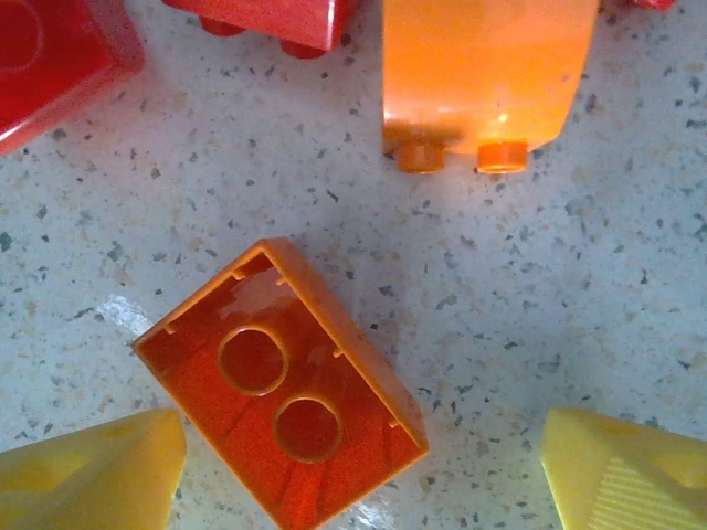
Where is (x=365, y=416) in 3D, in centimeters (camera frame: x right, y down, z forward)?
(0.2, 2.8, 8.2)

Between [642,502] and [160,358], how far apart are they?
0.267 ft

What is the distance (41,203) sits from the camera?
3.93 inches

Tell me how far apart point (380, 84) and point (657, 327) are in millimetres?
81

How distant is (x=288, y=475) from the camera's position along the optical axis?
84 mm

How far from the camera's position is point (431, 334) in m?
0.097

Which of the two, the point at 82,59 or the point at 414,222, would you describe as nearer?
the point at 82,59

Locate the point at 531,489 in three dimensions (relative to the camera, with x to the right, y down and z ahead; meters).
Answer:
(0.041, 0.051, 0.099)

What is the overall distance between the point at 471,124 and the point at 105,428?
0.087m

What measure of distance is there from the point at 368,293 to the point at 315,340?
0.64 inches

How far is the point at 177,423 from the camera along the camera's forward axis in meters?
0.090

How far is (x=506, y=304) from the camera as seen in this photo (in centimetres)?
9.6

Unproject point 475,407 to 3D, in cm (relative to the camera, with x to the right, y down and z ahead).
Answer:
(2.7, 3.2, 9.8)

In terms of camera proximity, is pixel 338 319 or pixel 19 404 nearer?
pixel 338 319

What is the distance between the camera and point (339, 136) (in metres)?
0.094

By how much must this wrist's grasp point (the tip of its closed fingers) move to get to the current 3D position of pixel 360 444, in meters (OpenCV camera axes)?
(0.000, -0.002, -0.013)

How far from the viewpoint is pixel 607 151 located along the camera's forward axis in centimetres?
9.1

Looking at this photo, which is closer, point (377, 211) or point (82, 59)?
point (82, 59)

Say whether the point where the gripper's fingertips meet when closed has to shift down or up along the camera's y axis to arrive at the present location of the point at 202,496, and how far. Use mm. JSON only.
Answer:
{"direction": "down", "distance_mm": 21}

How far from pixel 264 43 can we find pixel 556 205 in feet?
0.237

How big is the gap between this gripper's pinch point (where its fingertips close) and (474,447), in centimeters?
2.8

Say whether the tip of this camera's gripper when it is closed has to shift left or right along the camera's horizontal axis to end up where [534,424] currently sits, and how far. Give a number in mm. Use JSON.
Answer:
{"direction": "right", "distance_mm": 39}

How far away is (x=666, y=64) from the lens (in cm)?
8.9

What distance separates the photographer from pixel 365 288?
0.097 meters

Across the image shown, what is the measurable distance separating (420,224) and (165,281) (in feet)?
0.196
